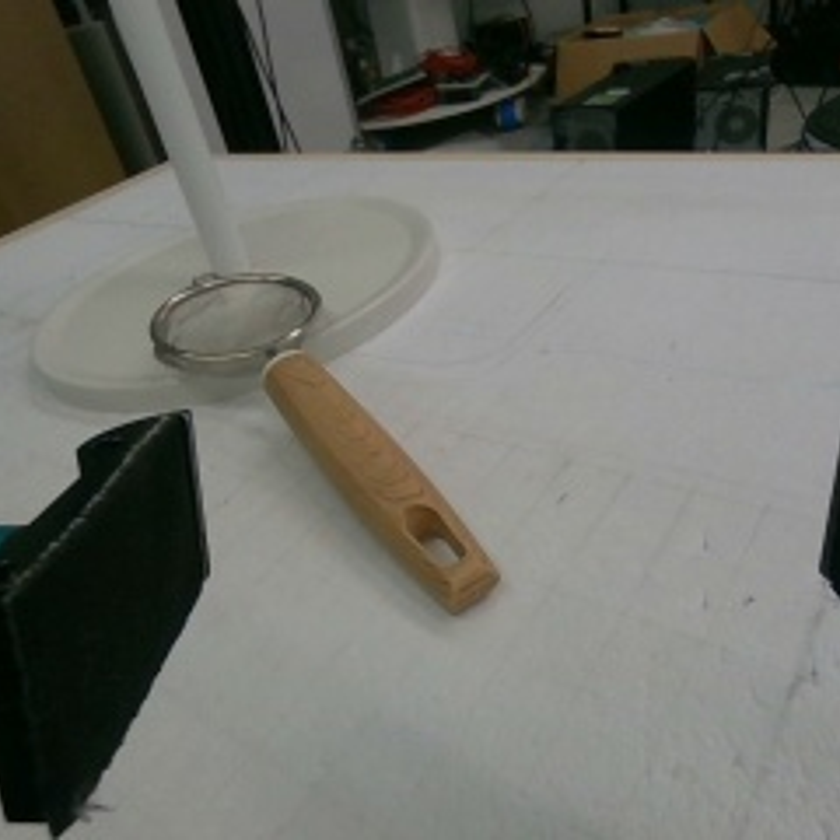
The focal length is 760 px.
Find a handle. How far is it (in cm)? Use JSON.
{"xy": [400, 505], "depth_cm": 20.4}
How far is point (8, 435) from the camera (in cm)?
32.4
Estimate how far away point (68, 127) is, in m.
2.00
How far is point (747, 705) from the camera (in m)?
0.16
